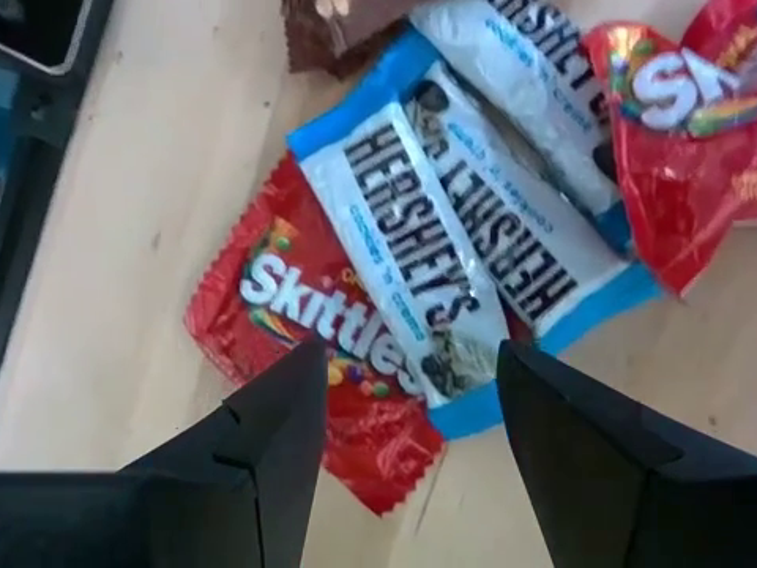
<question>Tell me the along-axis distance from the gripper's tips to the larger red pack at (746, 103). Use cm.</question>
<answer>1.3</answer>
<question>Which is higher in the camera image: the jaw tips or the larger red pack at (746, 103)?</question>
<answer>the larger red pack at (746, 103)</answer>
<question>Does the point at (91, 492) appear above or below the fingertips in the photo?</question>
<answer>below</answer>
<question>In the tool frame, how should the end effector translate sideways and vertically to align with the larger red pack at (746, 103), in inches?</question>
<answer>2.5 right; 2.1 up</answer>
